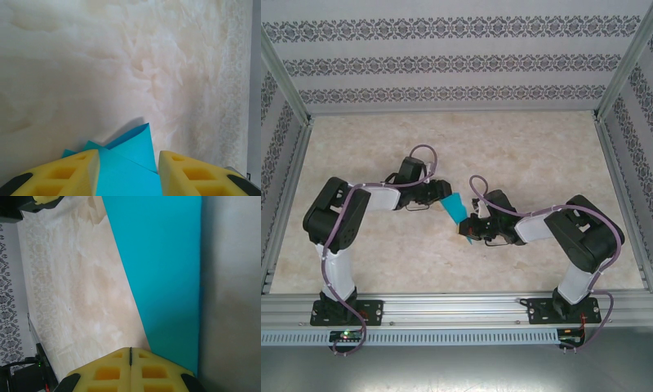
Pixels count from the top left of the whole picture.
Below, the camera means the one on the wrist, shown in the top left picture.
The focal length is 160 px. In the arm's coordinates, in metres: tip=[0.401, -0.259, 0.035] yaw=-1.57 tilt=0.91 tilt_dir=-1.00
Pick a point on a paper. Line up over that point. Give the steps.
Paper: pixel (130, 163)
Where the gripper would land: (111, 151)
Offset right in the image ≈ 0.018 m
Offset up in the image ≈ -0.013 m
Image right, in the arm's axes = (cos(yaw), sin(yaw)) = (cos(-1.57), sin(-1.57)) = (0.001, -1.000)
Image up, in the arm's axes = (-sin(yaw), cos(yaw)) = (1.000, 0.001)
Move = offset right * image right + offset up * image up = 0.018 * (0.001, -1.000) + (-0.013) * (1.000, 0.001) = (-0.013, -0.018) m
Goal = tip + move = (0.401, -0.259) + (-0.013, -0.018) = (0.388, -0.277) m
Length of the move = sqrt((-0.013)^2 + (-0.018)^2) = 0.022 m
Lined up already (within 0.02 m)? 0.022 >= 0.02, so no
